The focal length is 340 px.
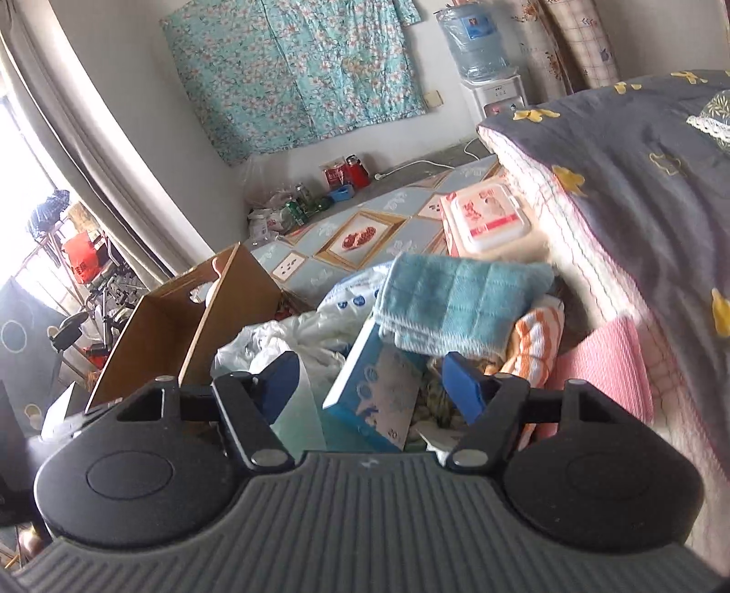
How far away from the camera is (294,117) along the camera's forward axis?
1655 millimetres

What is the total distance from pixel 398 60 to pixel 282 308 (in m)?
1.455

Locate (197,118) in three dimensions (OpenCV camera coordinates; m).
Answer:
(-0.995, -0.916, 1.647)

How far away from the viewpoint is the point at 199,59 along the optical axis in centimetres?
141.5

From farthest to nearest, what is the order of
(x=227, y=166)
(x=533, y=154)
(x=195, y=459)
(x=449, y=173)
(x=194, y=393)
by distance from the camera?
(x=227, y=166), (x=449, y=173), (x=533, y=154), (x=194, y=393), (x=195, y=459)

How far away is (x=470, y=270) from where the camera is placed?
282mm

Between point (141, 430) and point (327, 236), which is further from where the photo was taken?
point (327, 236)

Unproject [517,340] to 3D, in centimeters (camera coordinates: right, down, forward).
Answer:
(11.1, 4.8, 24.0)

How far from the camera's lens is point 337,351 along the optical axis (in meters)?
0.301

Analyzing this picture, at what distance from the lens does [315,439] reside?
0.236 m

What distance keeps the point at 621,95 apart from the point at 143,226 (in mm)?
1852

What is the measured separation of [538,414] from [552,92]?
5.677 ft

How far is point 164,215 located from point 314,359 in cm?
156.5

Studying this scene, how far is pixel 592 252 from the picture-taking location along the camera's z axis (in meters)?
0.259

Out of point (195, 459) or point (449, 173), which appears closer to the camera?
point (195, 459)

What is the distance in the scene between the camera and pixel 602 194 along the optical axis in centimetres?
30.4

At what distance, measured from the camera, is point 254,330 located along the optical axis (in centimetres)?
34.9

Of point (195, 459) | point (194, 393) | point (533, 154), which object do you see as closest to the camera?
point (195, 459)

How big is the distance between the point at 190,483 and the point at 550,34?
5.867 ft

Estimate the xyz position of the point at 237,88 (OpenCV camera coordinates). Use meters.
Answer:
(-0.707, -1.007, 1.538)

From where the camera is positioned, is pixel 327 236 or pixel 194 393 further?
pixel 327 236

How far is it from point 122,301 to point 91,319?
0.404m

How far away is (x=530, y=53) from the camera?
3.941 feet
